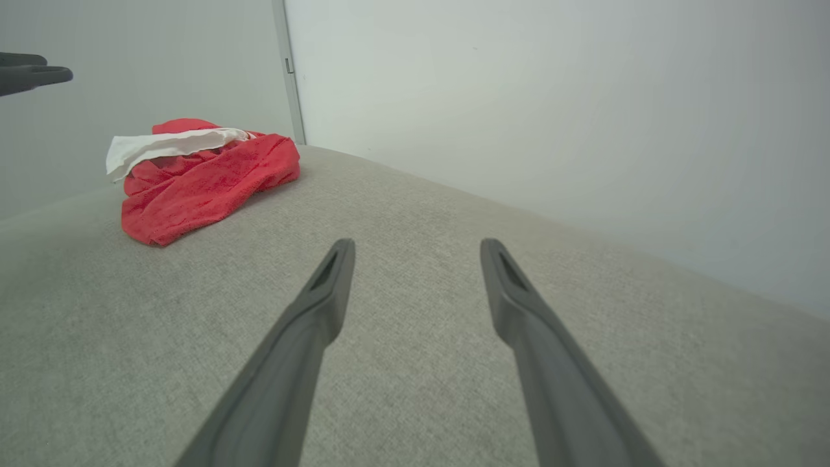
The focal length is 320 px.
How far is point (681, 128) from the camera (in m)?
0.38
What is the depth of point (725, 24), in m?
0.32
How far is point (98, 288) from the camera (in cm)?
22.4
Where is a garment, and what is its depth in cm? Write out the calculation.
Pixel: (185, 190)
Opposite edges: (122, 218), (290, 139)
Size in pixels = sqrt((290 - 122)^2 + (218 - 139)^2) = 186 px
Physical size: about 18.8 cm
Depth = focal length * physical size / size in pixels = 320 * 18.8 / 186 = 32.3 cm
